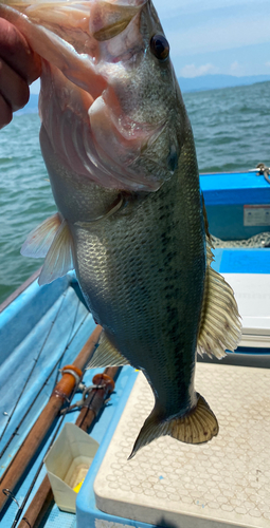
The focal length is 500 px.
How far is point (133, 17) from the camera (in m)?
0.445
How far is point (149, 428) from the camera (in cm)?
65.0
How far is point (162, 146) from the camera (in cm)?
48.4
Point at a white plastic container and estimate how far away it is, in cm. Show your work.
Location: (69, 465)
Edges: (60, 509), (76, 426)
Apparent span = √((76 − 60)² + (509 − 426)²) = 85 px
True span ≈ 17.0 cm
Distance from the camera = focal length × true span ÷ apparent span = 500 × 17.0 ÷ 85 = 100.0 cm
